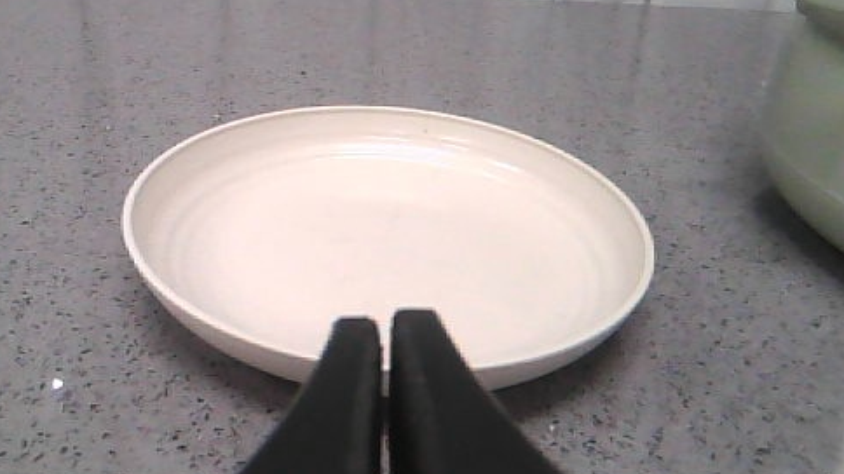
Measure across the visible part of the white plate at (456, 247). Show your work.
Actual size ≈ 18.7 cm
Endpoints: (122, 236), (653, 255)
Apparent size = √((653 - 122)² + (255 - 236)²) = 531 px
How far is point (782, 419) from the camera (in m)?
0.280
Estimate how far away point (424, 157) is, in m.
0.404
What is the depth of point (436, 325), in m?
0.111
